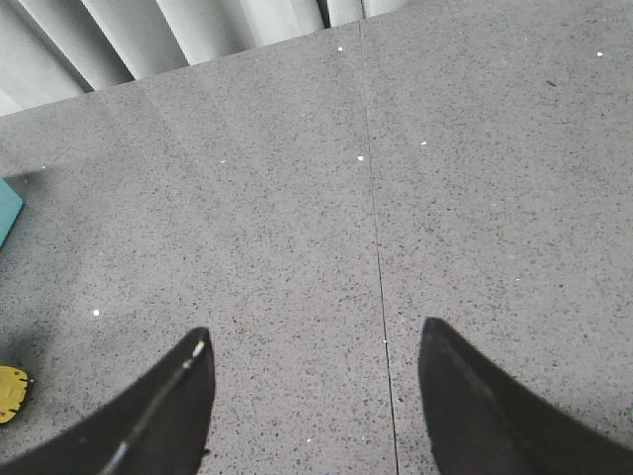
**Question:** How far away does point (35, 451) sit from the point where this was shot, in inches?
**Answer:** 3 in

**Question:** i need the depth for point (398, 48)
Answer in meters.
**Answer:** 0.54 m

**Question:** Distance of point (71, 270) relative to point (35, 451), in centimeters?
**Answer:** 46 cm

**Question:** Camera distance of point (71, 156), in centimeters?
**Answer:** 60 cm

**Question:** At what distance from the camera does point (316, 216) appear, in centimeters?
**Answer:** 43 cm

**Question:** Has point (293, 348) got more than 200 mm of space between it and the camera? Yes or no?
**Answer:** Yes

